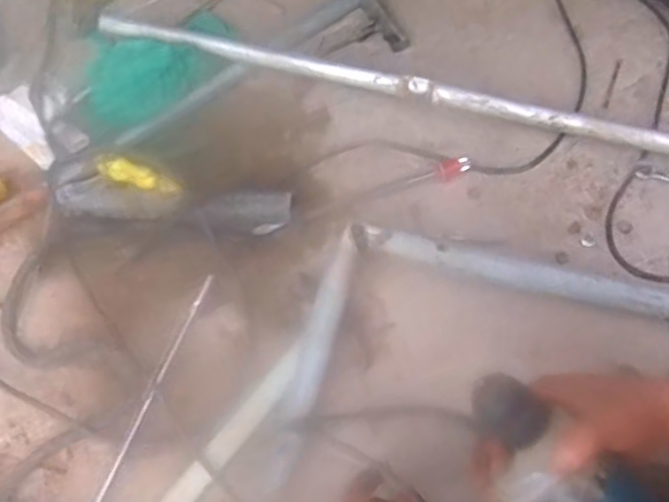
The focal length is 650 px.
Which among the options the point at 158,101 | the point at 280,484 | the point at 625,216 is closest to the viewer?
the point at 280,484

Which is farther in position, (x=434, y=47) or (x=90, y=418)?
(x=434, y=47)

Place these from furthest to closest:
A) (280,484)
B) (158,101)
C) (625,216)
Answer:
(158,101) → (625,216) → (280,484)

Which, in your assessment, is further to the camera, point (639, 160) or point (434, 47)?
point (434, 47)

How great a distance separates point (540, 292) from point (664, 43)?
0.435m

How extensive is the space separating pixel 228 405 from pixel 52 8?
2.095 feet

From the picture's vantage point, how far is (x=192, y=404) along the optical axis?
72.5 centimetres

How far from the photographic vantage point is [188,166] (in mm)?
857

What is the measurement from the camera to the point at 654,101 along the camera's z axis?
815mm

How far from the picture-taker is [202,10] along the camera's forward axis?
0.951 metres

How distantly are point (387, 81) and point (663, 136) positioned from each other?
1.154 feet

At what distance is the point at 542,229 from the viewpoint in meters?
0.760

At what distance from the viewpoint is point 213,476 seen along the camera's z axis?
687 mm

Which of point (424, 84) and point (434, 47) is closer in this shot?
point (424, 84)

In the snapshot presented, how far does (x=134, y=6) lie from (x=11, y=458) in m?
0.618

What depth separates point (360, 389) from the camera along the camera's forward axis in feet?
2.348

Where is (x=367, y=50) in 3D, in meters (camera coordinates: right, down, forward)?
(0.051, -0.277, 0.900)

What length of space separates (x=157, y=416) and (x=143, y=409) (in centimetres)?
1.7

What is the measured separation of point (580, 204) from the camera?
773 mm

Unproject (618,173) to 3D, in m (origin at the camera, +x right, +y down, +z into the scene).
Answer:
(0.364, -0.098, 0.785)

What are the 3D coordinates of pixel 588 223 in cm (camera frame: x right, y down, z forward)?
(31.4, -3.4, 76.1)

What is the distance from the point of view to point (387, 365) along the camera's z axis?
72.7 cm

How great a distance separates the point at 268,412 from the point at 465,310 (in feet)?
0.807
